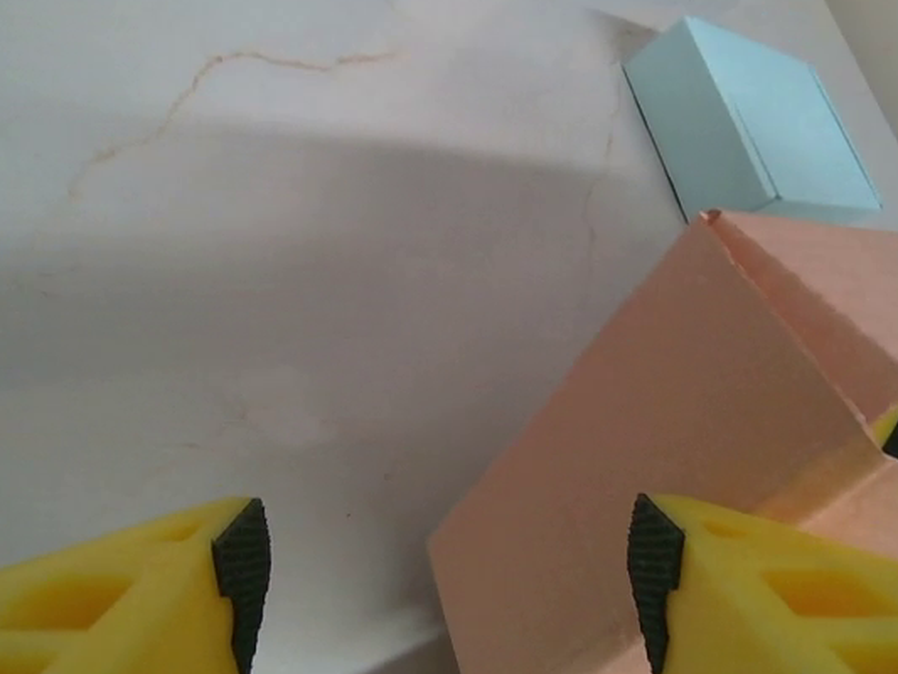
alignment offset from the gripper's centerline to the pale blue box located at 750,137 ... Right 140 mm, up 1 mm
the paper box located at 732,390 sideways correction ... Right 41 mm
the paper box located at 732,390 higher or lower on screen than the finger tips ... Higher
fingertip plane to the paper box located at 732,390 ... 10 mm
